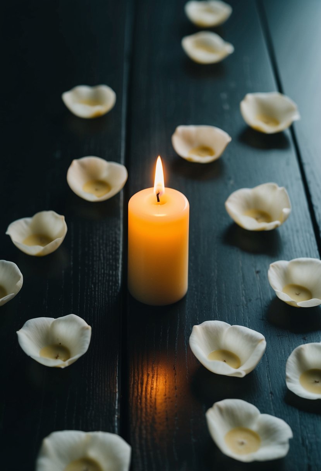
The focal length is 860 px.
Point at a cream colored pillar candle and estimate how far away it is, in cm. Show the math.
Pixel: (157, 243)
Edges: (157, 305), (159, 157)
Size in the image = √((159 - 157)² + (305 - 157)²) = 148 px
True size ≈ 11.5 cm
Depth = focal length · true size / size in the image = 860 · 11.5 / 148 = 66.8 cm
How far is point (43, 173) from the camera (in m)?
0.833
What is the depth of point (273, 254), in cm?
74.3
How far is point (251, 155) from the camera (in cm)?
86.4
